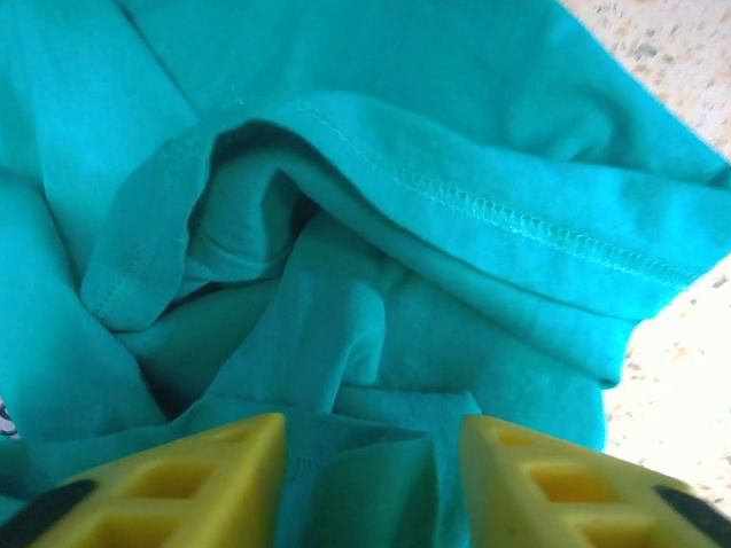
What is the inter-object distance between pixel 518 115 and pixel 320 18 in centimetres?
8.4

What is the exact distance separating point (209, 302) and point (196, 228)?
3.2 cm

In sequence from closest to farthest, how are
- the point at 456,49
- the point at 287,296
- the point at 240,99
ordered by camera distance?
the point at 287,296 < the point at 456,49 < the point at 240,99

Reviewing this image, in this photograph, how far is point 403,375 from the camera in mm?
126

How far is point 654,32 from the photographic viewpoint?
13.3cm

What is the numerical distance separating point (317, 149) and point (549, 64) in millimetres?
84

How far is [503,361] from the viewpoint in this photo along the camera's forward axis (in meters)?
0.123

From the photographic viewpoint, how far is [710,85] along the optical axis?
5.04 inches

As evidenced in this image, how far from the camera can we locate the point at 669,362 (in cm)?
13.0

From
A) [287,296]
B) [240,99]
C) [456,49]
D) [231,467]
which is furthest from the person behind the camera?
[240,99]

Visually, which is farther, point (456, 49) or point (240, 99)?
point (240, 99)

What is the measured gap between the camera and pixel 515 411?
123 millimetres

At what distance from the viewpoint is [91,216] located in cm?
18.0

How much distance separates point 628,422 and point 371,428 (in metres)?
0.084

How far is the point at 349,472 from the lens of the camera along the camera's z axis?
0.305 feet

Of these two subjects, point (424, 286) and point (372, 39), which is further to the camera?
point (372, 39)

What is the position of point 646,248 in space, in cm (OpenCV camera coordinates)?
(7.0, -0.6, 11.0)

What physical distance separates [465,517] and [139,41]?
0.697 feet

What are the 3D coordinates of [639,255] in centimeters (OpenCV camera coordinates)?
(6.8, -0.5, 11.0)

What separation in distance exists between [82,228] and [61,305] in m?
0.047

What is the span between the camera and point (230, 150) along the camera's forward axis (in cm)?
9.8

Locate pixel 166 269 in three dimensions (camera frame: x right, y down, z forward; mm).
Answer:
(-57, -1, 128)

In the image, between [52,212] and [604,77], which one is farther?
[52,212]
